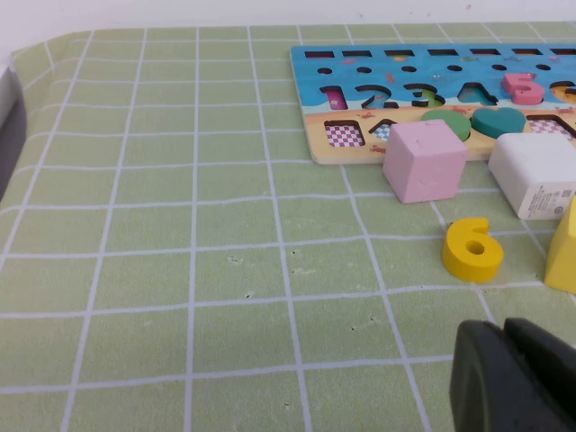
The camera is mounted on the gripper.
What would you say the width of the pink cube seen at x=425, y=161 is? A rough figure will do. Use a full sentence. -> A gripper closing on the pink cube seen at x=425, y=161 needs an opening of about 51 millimeters.
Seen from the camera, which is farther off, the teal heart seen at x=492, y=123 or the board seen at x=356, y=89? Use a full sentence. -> In this photo, of the teal heart seen at x=492, y=123 and the board seen at x=356, y=89, the more distant one is the board.
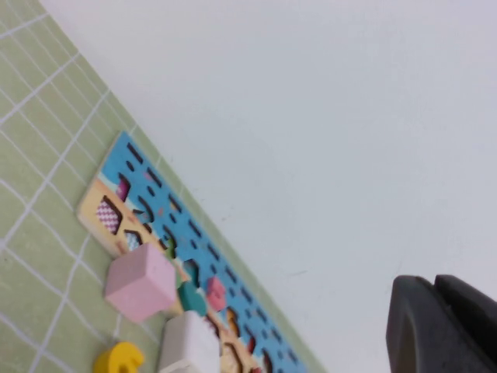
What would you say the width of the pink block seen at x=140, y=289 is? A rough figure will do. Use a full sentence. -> A gripper closing on the pink block seen at x=140, y=289 needs an opening of about 53 millimeters.
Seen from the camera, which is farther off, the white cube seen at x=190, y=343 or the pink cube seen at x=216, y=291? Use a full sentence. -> In this photo, of the white cube seen at x=190, y=343 and the pink cube seen at x=216, y=291, the more distant one is the pink cube.
